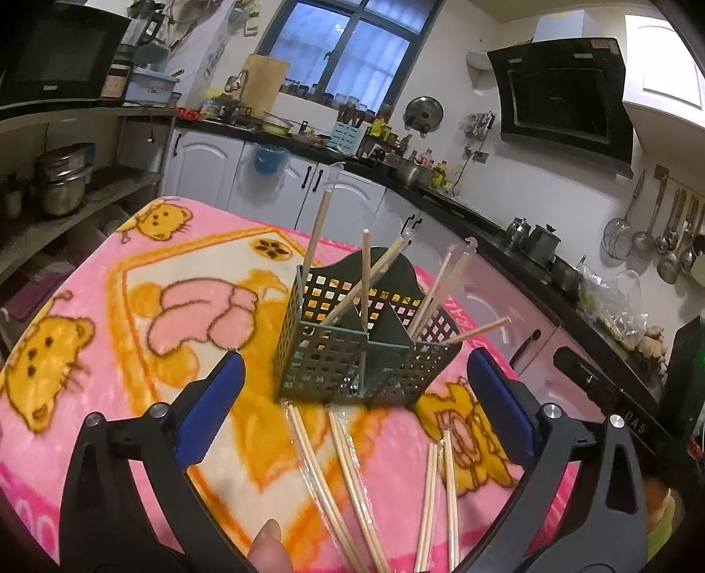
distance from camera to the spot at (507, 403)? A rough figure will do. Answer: approximately 0.08 m
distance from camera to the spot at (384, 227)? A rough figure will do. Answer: approximately 1.39 m
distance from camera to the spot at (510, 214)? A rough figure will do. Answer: approximately 1.26 m
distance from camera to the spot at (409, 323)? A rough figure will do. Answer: approximately 0.32 m
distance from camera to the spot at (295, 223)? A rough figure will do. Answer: approximately 1.47 m
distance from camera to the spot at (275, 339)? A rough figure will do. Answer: approximately 0.33 m
